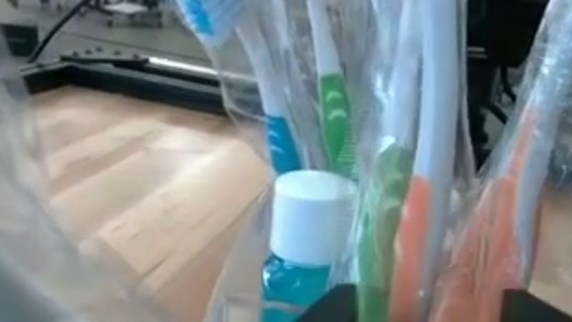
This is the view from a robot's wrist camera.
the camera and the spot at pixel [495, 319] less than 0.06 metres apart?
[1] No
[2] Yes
[1]

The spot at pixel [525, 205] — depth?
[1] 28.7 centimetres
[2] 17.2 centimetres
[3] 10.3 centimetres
[3]

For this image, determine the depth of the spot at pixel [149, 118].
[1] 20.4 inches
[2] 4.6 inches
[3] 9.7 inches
[1]

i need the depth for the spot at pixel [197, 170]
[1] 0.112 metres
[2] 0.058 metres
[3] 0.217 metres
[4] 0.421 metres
[4]

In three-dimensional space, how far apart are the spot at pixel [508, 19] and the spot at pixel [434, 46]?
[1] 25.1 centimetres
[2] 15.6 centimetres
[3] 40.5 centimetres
[3]

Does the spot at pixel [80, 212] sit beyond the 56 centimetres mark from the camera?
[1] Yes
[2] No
[2]

